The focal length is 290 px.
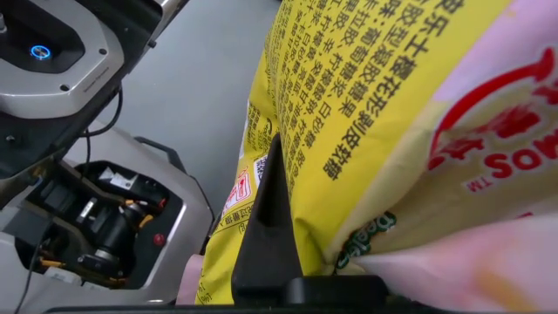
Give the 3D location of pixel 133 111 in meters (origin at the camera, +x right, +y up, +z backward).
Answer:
(-0.584, 0.178, -1.122)

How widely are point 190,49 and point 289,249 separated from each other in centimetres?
146.8

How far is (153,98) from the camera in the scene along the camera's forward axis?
1180 mm

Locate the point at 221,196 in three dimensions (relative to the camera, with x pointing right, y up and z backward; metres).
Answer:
(-0.225, -0.158, -1.095)

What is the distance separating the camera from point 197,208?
83.5 centimetres

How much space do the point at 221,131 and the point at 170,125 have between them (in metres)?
0.21

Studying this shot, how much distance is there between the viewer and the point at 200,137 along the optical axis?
1178 millimetres

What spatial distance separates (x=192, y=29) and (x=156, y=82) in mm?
394

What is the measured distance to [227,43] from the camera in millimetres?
1474

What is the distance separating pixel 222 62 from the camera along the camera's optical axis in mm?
1405

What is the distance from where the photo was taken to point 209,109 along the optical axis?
4.124ft

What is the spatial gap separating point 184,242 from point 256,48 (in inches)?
44.06

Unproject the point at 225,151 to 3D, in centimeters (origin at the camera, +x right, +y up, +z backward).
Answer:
(-23.0, 1.9, -119.2)

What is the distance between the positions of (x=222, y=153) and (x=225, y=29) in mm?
748

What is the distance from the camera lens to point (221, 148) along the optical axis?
1.19 metres

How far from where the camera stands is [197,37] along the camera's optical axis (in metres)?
1.41

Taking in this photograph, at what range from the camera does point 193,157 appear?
1115 millimetres
